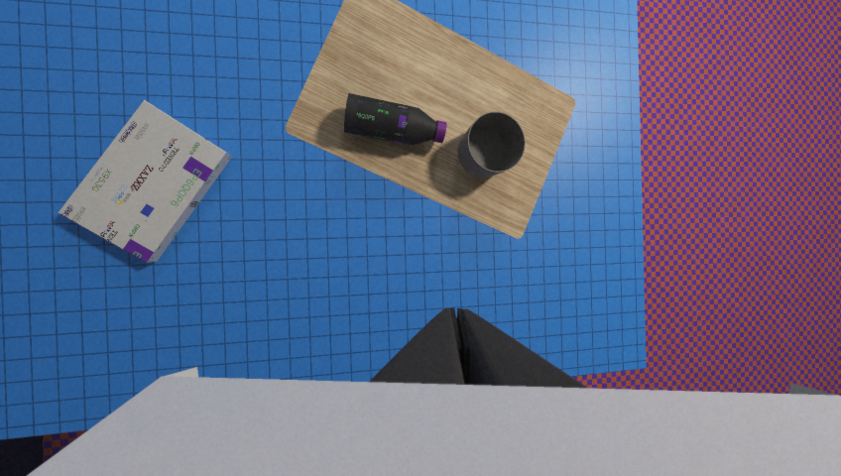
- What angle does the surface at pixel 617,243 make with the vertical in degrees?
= 90
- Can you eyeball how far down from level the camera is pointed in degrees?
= 80
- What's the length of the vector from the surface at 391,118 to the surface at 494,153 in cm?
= 17.3
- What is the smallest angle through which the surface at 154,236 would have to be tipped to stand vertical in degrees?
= 90
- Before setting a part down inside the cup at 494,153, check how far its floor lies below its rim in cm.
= 5.4
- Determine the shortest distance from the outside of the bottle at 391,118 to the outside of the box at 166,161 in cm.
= 15.6
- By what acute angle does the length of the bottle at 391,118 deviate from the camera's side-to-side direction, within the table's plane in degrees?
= 8
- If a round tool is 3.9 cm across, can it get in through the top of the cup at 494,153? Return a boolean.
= True
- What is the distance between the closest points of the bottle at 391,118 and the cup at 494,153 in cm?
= 2.9
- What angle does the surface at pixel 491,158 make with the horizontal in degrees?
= 0
